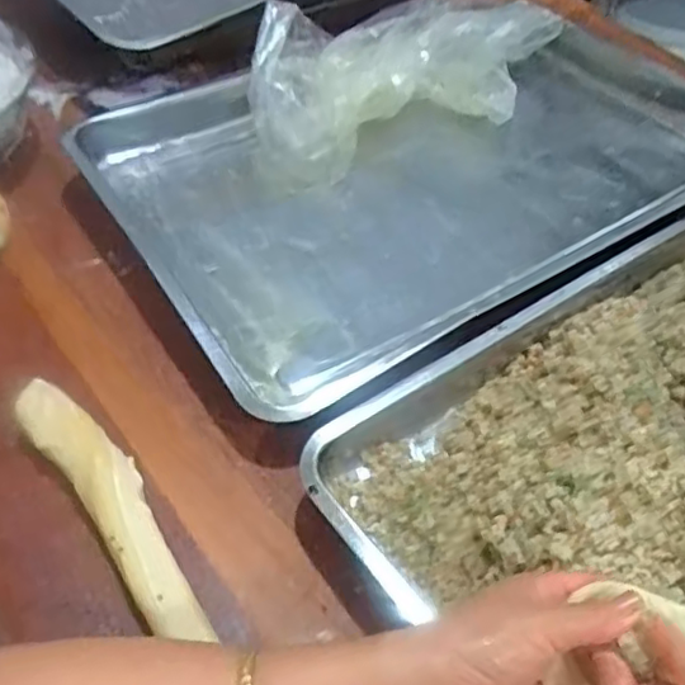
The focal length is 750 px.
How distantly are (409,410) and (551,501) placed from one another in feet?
0.412

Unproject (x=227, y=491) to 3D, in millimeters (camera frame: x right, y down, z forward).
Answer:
(-82, 107, 538)

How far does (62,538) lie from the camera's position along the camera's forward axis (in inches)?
20.15

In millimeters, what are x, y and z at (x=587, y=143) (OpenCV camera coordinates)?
(265, -212, 820)

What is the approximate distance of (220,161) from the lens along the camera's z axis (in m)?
0.771

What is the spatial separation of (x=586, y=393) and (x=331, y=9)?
62.5 centimetres

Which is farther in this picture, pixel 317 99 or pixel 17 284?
pixel 317 99

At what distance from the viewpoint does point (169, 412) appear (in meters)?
0.579

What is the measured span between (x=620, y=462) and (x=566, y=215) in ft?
1.114

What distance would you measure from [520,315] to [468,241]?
16.1 centimetres

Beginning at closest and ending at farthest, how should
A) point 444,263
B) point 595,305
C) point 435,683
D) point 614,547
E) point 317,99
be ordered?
point 435,683
point 614,547
point 595,305
point 444,263
point 317,99

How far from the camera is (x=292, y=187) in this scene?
0.763 m

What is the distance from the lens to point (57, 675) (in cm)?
31.8

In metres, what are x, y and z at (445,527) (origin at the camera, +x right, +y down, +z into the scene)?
(0.069, 0.123, 0.491)

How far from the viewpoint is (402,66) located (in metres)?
0.784

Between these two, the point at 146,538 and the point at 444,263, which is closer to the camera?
the point at 146,538

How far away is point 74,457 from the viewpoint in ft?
1.704

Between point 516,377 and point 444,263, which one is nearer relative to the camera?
point 516,377

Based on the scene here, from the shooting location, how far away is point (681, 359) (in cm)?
56.3

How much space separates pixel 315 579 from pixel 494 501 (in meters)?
0.129

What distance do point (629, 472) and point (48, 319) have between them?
1.540 feet

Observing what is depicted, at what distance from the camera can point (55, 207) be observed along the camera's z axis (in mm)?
739

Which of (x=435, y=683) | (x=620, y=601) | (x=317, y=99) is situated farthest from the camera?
(x=317, y=99)
